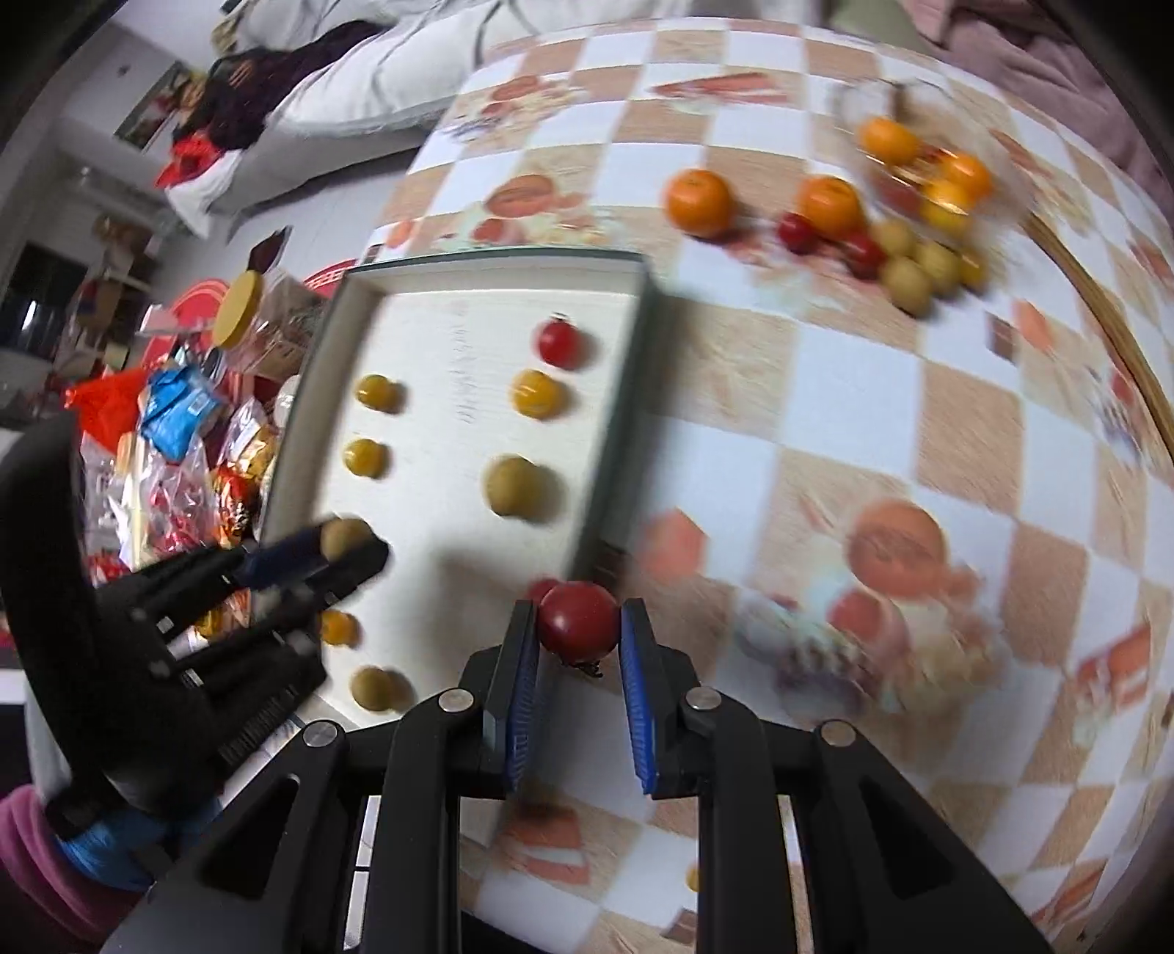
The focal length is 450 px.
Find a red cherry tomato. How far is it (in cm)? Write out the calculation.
Location: (580, 617)
Edges: (578, 581), (578, 664)
Size in pixels = 664 - 581 = 83 px
Actual size ≈ 2.2 cm
Distance from the camera = focal length * actual size / size in pixels = 450 * 2.2 / 83 = 11.9 cm
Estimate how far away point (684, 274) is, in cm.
20.7
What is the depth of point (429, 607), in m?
0.225
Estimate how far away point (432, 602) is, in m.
0.225
